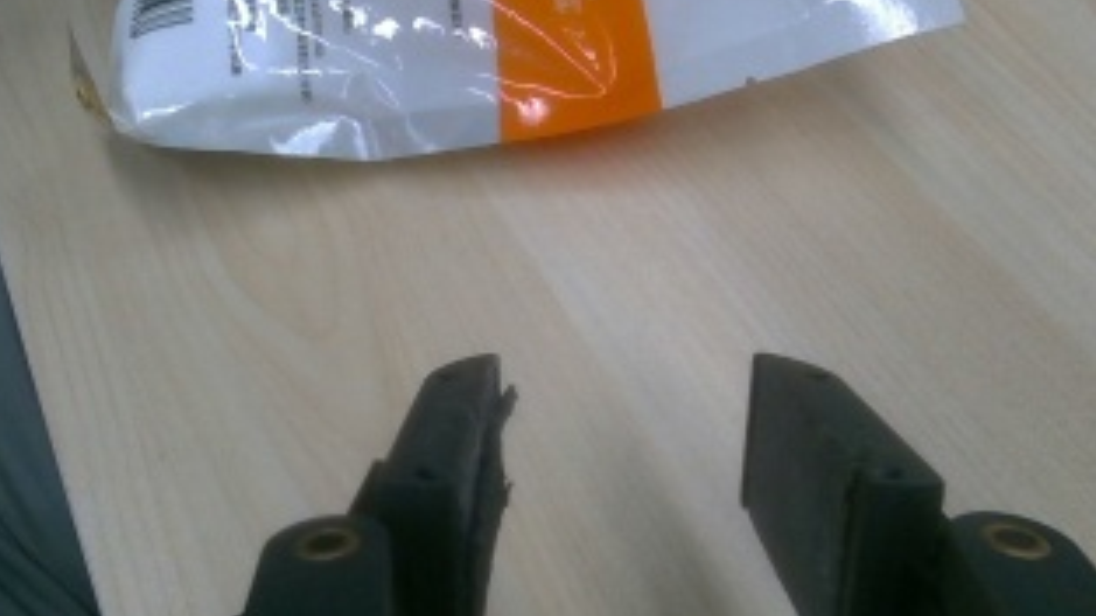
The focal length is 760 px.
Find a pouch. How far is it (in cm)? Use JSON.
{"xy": [516, 12], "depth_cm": 17.7}
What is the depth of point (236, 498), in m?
0.156
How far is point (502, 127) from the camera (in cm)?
17.6
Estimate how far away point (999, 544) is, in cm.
6.7
